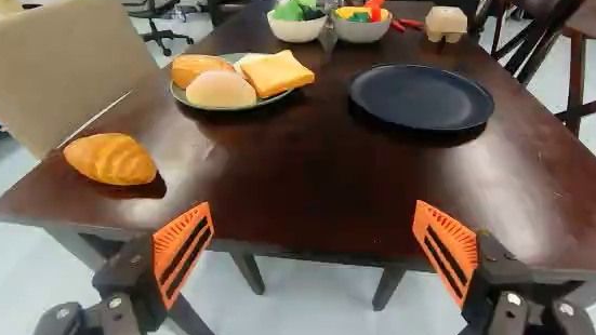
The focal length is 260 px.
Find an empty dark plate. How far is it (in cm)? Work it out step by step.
Location: (422, 97)
Edges: (350, 92), (493, 107)
Span in pixels = √((493 − 350)² + (107 − 92)²) = 144 px
True span ≈ 24.7 cm
Distance from the camera = focal length × true span ÷ span in pixels = 260 × 24.7 ÷ 144 = 44.6 cm
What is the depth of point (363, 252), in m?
0.259
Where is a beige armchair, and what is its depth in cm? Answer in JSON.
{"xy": [50, 61], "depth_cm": 57.5}
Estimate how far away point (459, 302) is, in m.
0.126
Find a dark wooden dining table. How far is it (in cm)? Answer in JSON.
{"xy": [282, 181], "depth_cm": 33.3}
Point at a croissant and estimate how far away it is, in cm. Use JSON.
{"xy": [110, 160], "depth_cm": 31.1}
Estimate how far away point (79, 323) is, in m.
0.099
